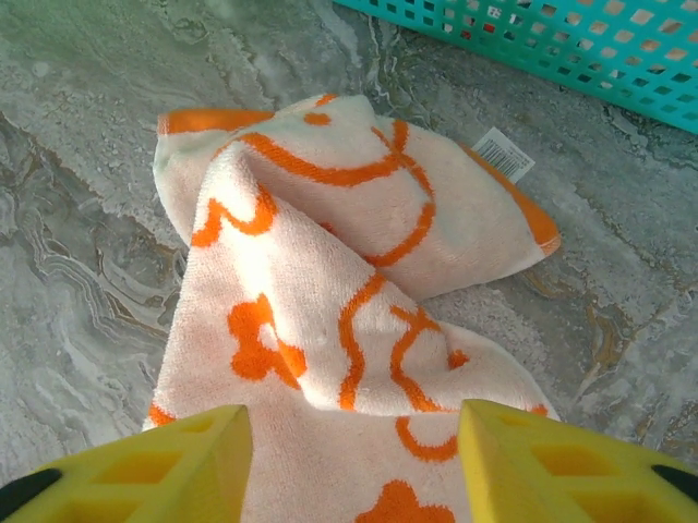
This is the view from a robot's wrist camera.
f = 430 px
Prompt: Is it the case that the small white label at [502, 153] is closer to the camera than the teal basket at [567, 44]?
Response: no

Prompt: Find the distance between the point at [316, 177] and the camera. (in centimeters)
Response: about 15.9cm

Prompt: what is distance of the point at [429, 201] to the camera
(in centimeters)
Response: about 18.6cm

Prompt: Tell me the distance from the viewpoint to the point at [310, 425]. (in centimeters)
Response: about 20.6cm

